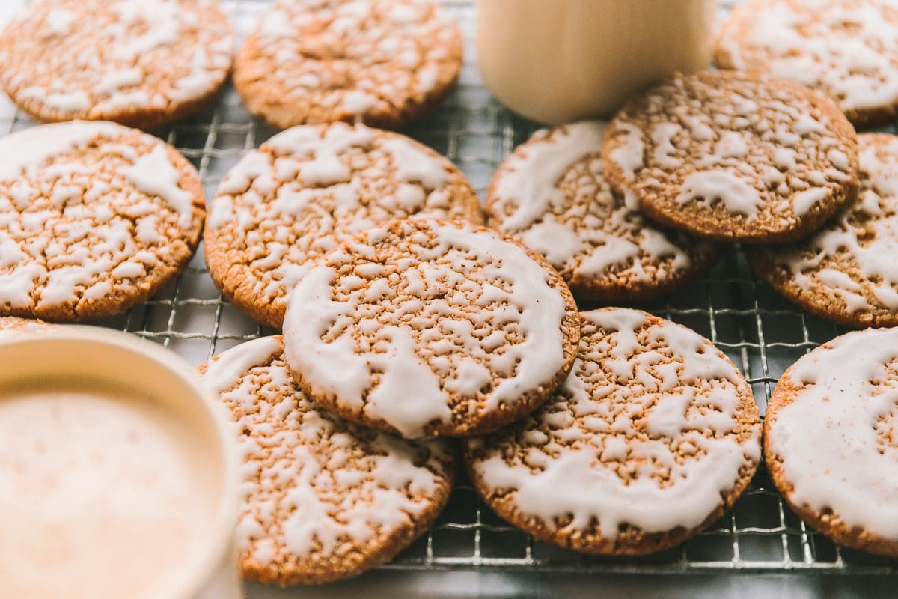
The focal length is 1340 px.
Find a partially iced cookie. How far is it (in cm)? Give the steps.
Location: (432, 329)
Opposite edges: (283, 329), (578, 329)
Apparent size = 578 - 283 = 295 px
Actual size ~ 7.4 cm
Depth = focal length * actual size / apparent size = 1340 * 7.4 / 295 = 33.6 cm
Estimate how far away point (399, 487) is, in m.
0.33
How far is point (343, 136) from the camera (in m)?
0.40
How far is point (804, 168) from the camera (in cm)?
37.1
